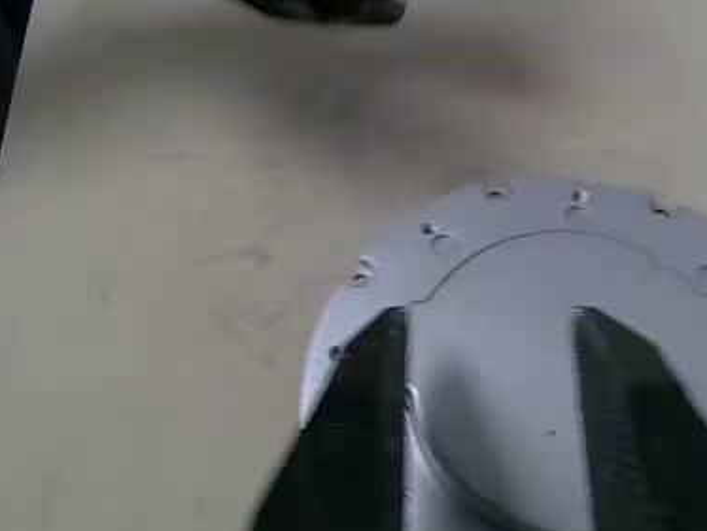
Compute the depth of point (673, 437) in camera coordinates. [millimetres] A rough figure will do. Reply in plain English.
72 millimeters, roughly.
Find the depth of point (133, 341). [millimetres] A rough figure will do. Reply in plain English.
Its depth is about 197 millimeters.
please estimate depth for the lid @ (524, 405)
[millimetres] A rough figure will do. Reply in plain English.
Depth: 103 millimeters.
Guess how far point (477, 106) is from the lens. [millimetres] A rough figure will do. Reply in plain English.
Point (477, 106) sits about 226 millimeters away.
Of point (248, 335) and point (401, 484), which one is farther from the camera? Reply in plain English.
point (248, 335)
